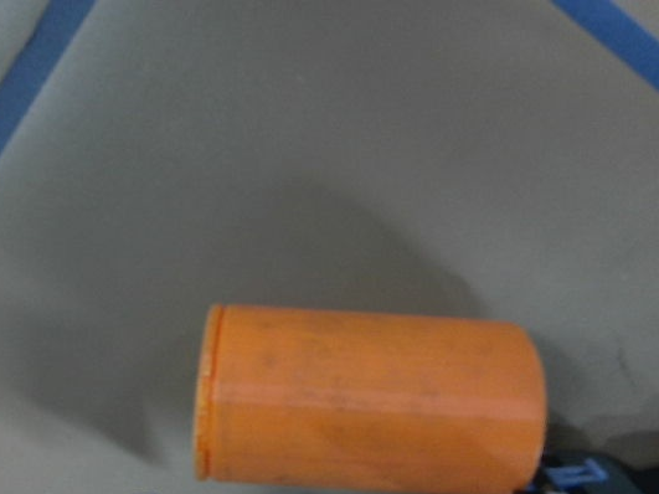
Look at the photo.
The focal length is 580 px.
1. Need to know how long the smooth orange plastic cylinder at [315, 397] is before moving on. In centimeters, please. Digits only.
8.1
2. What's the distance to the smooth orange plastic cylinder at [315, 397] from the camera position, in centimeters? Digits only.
13.1
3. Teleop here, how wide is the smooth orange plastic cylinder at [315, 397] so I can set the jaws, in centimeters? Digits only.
4.2
